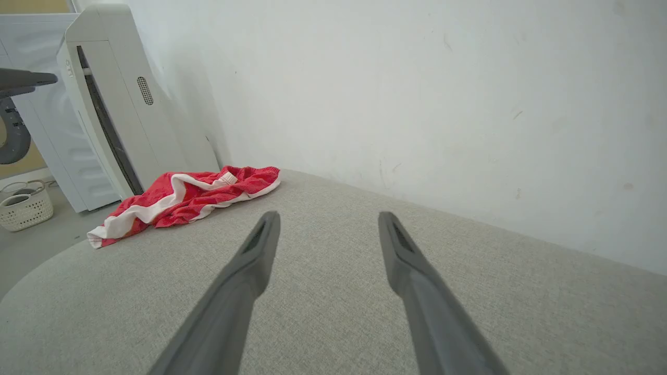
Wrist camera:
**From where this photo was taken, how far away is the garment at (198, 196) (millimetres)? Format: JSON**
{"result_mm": 406}

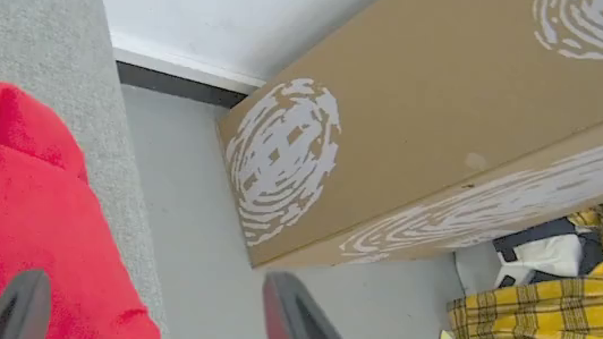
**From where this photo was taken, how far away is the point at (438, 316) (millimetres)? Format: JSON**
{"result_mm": 985}

